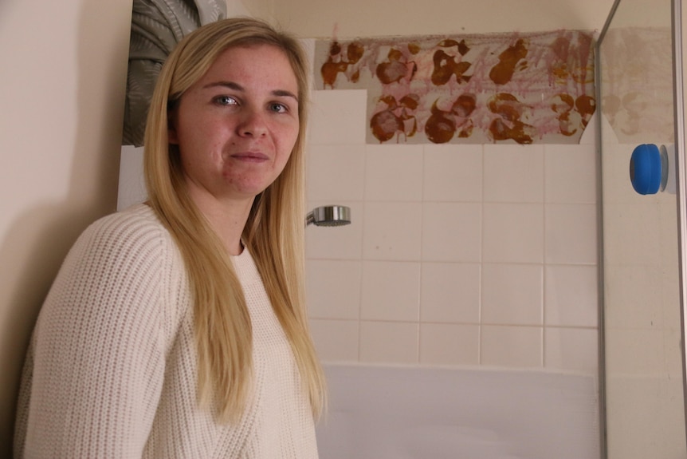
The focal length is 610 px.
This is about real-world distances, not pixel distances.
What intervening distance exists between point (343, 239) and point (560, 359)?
0.74m

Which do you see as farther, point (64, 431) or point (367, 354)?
point (367, 354)

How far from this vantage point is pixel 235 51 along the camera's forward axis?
0.83 m

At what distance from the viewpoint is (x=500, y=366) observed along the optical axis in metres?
1.81

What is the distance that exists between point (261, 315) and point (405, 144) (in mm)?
1190

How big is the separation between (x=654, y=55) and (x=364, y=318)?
1058 mm

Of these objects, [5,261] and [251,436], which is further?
[251,436]

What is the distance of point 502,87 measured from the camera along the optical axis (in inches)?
75.0

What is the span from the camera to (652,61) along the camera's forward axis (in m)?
1.31

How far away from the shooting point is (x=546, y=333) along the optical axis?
1800mm

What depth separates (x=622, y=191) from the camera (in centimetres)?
156

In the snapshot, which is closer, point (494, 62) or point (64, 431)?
point (64, 431)

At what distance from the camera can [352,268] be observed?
6.26ft

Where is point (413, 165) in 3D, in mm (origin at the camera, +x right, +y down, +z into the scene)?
(220, -201, 1915)

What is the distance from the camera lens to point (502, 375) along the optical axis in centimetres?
180

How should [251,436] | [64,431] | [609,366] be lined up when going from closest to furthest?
[64,431], [251,436], [609,366]

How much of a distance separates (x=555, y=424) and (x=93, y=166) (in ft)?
4.97

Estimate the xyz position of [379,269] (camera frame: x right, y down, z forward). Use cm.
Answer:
(11, 12, 190)

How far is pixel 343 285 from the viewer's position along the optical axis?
6.25ft

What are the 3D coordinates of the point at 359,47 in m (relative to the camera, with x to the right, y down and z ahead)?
(0.05, -0.60, 2.00)

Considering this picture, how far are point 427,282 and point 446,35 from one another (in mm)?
800

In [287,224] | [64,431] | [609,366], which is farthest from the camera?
[609,366]

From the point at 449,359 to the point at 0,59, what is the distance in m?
1.53
